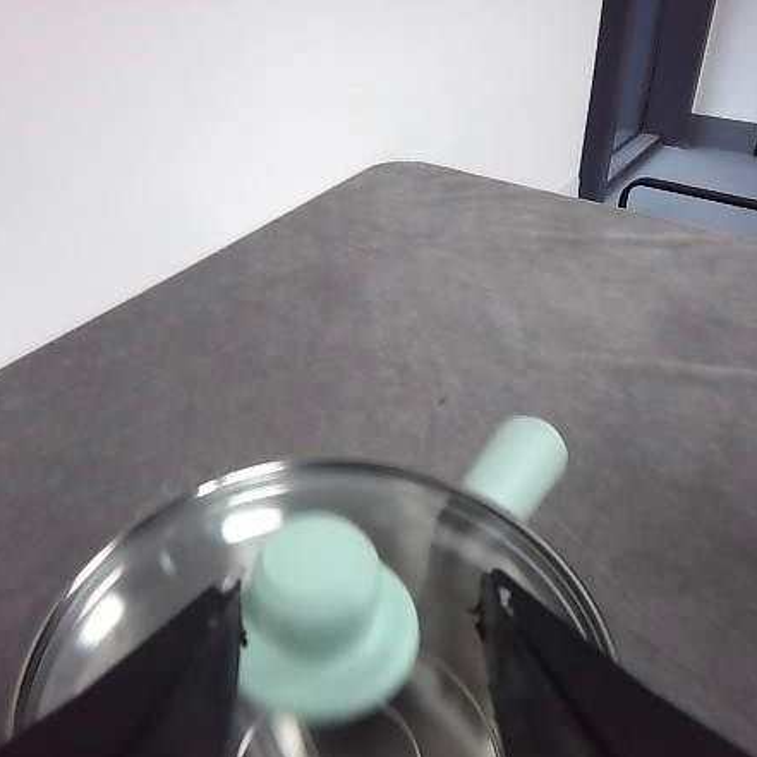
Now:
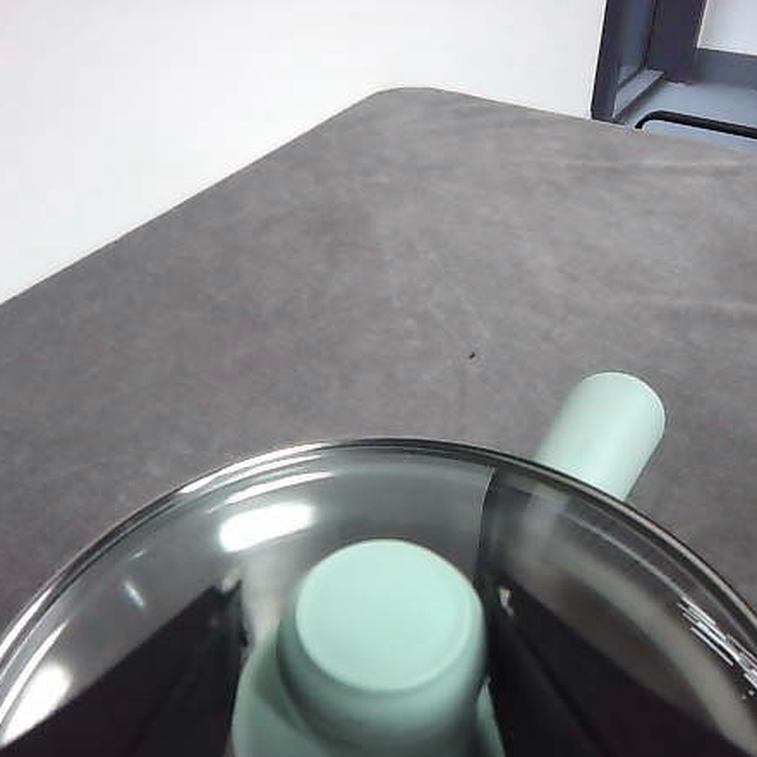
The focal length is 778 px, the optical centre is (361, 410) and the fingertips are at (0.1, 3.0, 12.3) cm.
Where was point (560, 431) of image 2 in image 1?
[482, 463]
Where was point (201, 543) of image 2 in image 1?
[208, 535]
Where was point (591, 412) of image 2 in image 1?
[506, 449]
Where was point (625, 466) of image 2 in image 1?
[529, 492]
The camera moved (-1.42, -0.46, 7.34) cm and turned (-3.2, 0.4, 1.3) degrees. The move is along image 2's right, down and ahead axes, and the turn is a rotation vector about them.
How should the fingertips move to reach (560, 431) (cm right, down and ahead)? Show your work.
Match in image 1: (482, 463)
Lens distortion: small
Corrected for the turn = (482, 463) rotated by (3.2, -0.4, -1.3) degrees = (477, 417)
Shift in x = 477 - 560 = -83 px
Pixels from centre = 477 - 361 = 116 px
Depth = (focal length * move right - pixels from centre * move ahead) / shift = (778 * (-1.42) - 116 * 7.34) / (-83) = (-1104.76 - 851.44) / (-83) = -1956.2 / (-83) = 23.6 cm
Right of the camera = (x - centre x) * depth / focal length = (560 - 361) * 23.6 / 778 = 6.0 cm
Down from the camera = (y - centre y) * depth / focal length = (431 - 410) * 23.6 / 778 = 0.6 cm
From the fingertips = (right, down, depth) - fingertips = (6.0, 0.6, 23.6) - (0.1, 3.0, 12.3) = (5.9, -2.4, 11.3) cm
Between the fingers? no
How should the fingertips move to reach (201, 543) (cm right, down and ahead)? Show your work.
Match in image 1: (208, 535)
Lens distortion: small
Corrected for the turn = (208, 535) rotated by (3.2, -0.4, -1.3) degrees = (206, 494)
Shift in y = 494 - 543 = -49 px
Pixels from centre = 494 - 410 = 84 px
Depth = (focal length * move down - pixels from centre * move ahead) / shift = (778 * (-0.46) - 84 * 7.34) / (-49) = (-357.88 - 616.56) / (-49) = -974.44 / (-49) = 19.9 cm
Right of the camera = (x - centre x) * depth / focal length = (201 - 361) * 19.9 / 778 = -4.1 cm
Down from the camera = (y - centre y) * depth / focal length = (543 - 410) * 19.9 / 778 = 3.4 cm
From the fingertips = (right, down, depth) - fingertips = (-4.1, 3.4, 19.9) - (0.1, 3.0, 12.3) = (-4.2, 0.4, 7.6) cm
Between the fingers? no
